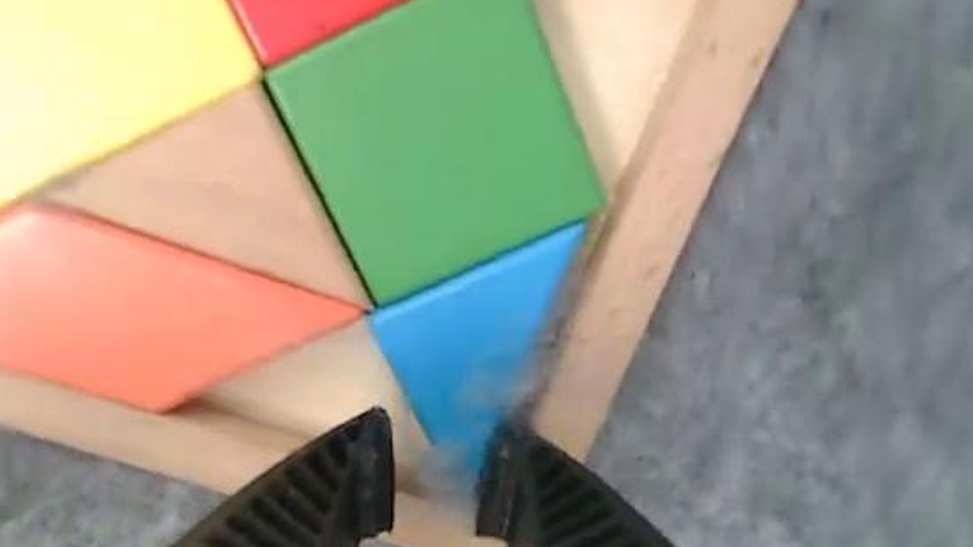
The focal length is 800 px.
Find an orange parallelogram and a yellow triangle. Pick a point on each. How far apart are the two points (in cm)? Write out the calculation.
Orange parallelogram: at (106, 303), depth ≈ 13.0 cm
Yellow triangle: at (36, 48), depth ≈ 11.7 cm
Offset across the image ≈ 3.7 cm
Depth offset = 13.0 − 11.7 = 1.3 cm
Distance = √(offset across the image² + depth offset²) = √(3.7² + 1.3²) = 3.9 cm
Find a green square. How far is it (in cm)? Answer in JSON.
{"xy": [430, 127], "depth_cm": 11.9}
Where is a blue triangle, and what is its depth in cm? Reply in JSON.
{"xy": [465, 347], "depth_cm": 12.9}
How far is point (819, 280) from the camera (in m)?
0.119
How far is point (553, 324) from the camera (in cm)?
12.7
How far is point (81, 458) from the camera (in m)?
0.138
